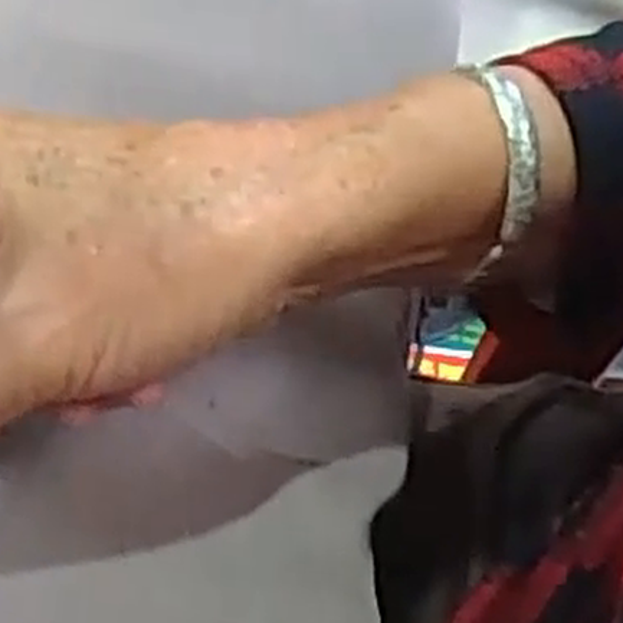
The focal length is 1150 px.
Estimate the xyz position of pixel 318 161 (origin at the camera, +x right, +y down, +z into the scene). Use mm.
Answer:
(1, -32, 243)

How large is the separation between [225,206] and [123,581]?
0.345 feet

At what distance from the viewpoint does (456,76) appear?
271 millimetres

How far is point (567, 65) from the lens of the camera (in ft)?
0.923

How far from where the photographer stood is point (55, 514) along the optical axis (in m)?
0.291

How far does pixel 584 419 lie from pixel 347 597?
158 mm

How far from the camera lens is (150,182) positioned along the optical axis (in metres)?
0.230

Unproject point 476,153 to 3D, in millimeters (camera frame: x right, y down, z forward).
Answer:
(36, -35, 259)

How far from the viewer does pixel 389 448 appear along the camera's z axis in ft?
1.043

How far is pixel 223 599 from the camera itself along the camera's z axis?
0.924 feet

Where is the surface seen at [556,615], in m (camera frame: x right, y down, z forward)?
(0.066, 0.083, 0.333)

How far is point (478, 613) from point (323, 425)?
3.38 inches

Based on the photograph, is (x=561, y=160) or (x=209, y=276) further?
(x=561, y=160)

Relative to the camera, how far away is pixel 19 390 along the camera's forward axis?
22.9cm

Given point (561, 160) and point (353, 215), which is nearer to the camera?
point (353, 215)

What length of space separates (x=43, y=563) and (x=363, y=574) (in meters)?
0.079

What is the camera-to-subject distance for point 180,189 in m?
0.229

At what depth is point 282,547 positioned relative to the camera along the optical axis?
0.953 ft

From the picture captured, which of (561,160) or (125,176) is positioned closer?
(125,176)

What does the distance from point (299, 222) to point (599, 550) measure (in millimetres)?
161

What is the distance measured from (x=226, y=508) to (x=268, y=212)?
0.093 m
